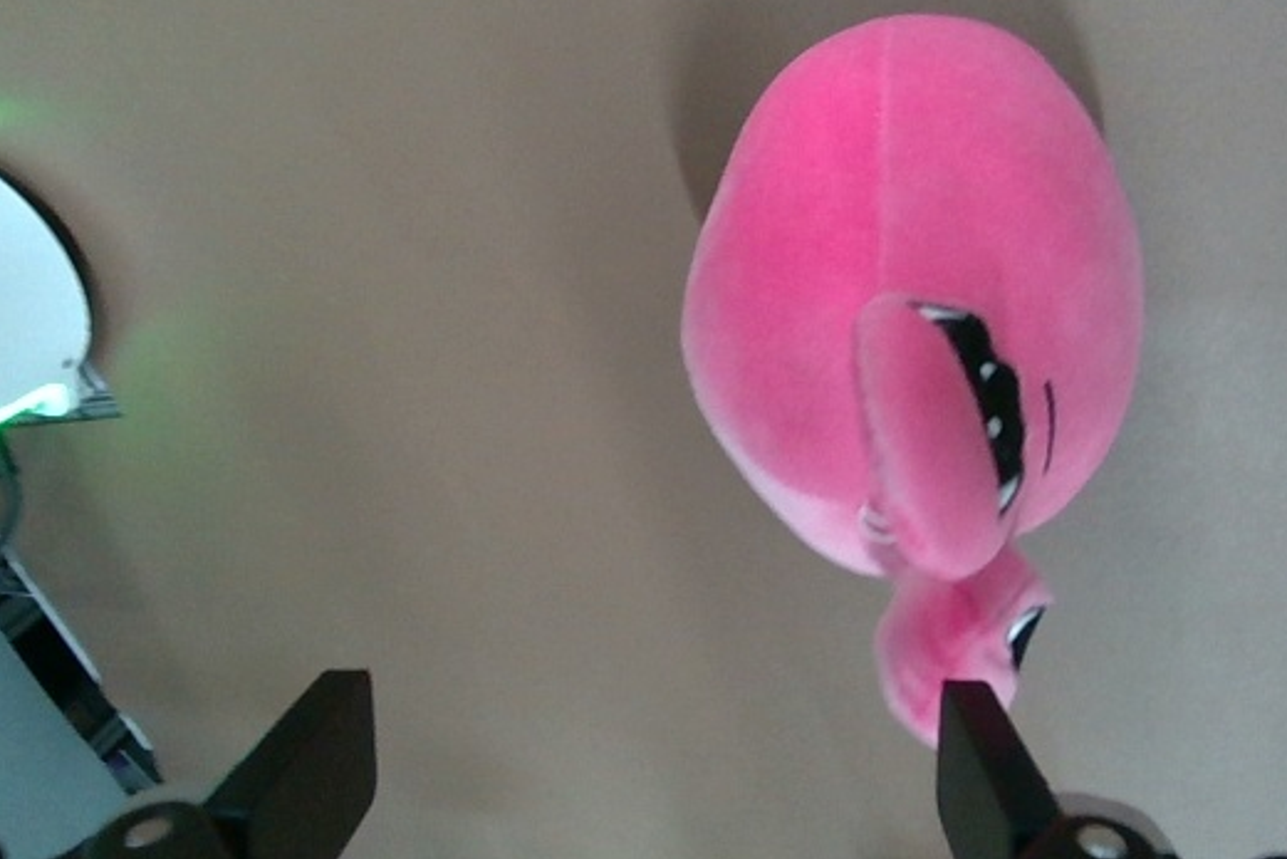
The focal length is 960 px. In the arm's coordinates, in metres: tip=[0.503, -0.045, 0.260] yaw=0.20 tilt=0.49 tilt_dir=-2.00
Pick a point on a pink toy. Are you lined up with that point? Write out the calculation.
Pink toy: at (909, 337)
Going straight down, the gripper lands at: (798, 425)
Error right in the image ≈ 0.030 m
Error up in the image ≈ 0.043 m
Image right, in the arm's axes = (cos(yaw), sin(yaw)) = (cos(0.20), sin(0.20)) = (0.980, 0.199)
Image up, in the arm's axes = (-sin(yaw), cos(yaw)) = (-0.199, 0.980)
Move = error right * image right + error up * image up = 0.030 * (0.980, 0.199) + 0.043 * (-0.199, 0.980) = (0.021, 0.048) m
New position = tip + move = (0.503, -0.045) + (0.021, 0.048) = (0.524, 0.003) m
Distance to move = sqrt(0.021^2 + 0.048^2) = 0.052 m
Lined up (within 0.02 m)? 0.052 >= 0.02, so no
